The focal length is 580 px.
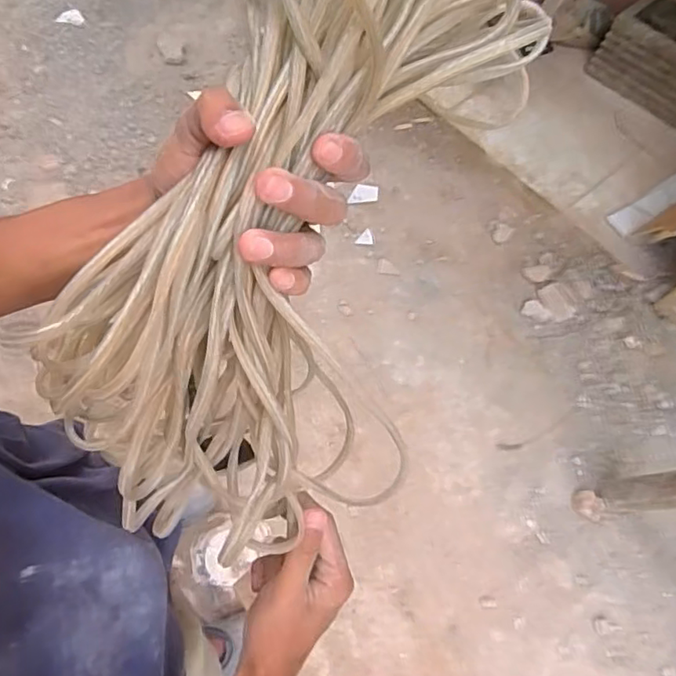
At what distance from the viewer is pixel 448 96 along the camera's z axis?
217.2 centimetres

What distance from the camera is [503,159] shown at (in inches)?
82.21

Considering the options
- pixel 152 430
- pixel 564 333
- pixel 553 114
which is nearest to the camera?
pixel 152 430

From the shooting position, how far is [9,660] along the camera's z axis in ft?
0.982

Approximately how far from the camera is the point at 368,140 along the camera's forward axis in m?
2.123

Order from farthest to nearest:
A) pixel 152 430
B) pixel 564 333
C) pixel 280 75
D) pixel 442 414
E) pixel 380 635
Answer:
pixel 564 333, pixel 442 414, pixel 380 635, pixel 152 430, pixel 280 75

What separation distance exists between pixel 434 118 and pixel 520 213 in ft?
1.704

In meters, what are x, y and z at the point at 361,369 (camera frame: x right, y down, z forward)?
(0.051, 0.079, 1.742)

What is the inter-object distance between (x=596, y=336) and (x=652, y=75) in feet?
3.356

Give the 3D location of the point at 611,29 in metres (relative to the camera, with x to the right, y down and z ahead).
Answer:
(0.951, -1.118, 2.152)

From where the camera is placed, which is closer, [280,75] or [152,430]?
[280,75]

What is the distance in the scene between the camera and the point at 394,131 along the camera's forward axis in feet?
6.982

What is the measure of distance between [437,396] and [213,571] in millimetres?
747

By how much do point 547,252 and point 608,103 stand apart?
2.444 feet

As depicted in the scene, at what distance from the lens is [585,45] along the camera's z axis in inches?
92.38

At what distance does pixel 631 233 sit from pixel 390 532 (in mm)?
1219

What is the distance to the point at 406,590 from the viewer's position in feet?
4.896

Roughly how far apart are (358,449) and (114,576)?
1201mm

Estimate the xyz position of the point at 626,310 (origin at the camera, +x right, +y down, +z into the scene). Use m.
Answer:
(0.831, -0.100, 1.882)

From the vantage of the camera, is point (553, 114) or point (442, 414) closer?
point (442, 414)

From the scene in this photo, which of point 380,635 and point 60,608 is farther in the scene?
point 380,635

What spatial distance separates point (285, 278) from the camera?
0.299 m

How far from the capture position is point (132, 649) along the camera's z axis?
425 millimetres
